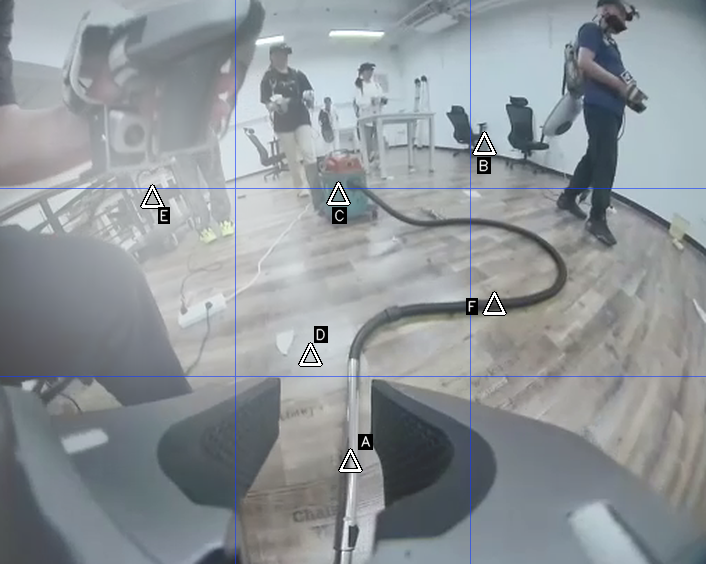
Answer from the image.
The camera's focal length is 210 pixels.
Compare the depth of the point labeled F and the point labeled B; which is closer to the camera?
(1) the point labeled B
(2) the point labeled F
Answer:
2
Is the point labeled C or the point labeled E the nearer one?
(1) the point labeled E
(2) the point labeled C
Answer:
2
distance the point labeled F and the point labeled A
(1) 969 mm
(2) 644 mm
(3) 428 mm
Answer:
2
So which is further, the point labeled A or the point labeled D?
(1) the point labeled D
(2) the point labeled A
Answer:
1
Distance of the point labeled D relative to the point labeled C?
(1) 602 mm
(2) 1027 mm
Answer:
2
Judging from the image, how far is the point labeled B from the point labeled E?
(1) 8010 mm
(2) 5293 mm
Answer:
2
